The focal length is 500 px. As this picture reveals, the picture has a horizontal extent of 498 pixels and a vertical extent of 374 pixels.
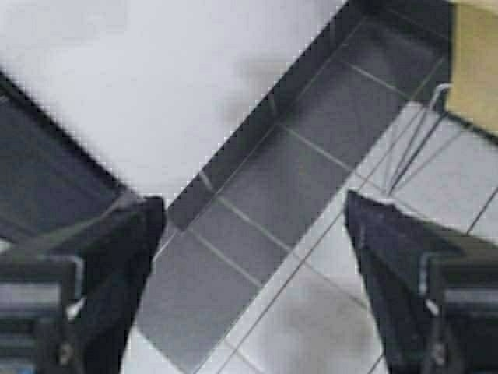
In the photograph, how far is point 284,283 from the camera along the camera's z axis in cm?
131.9

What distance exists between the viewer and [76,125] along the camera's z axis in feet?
2.721

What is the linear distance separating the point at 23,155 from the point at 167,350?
599 millimetres

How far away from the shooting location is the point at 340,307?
1278 mm

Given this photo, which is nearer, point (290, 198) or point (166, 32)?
point (166, 32)

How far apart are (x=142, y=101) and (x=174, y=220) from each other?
463mm

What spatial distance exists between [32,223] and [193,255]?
414 mm

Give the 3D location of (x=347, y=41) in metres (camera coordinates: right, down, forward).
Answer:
(0.238, -0.420, 1.555)

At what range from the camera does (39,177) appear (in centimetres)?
116.7

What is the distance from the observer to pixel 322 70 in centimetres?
152.6

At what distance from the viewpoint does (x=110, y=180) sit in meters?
1.441

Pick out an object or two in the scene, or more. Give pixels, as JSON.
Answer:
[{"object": "chair", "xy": [475, 63]}]

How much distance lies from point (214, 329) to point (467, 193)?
2.483 feet

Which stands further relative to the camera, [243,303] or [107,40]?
[243,303]

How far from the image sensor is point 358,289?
1287 mm

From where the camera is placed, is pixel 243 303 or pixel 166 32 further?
pixel 243 303

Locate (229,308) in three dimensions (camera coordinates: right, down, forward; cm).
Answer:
(-11.0, 34.6, 131.0)

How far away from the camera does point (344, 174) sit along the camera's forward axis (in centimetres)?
140.4
